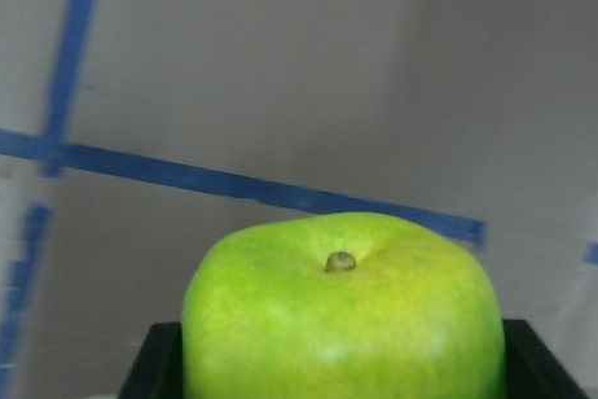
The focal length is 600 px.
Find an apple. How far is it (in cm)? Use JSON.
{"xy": [339, 324], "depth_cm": 13.4}
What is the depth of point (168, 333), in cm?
14.3
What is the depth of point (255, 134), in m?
0.22
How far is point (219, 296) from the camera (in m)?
0.14
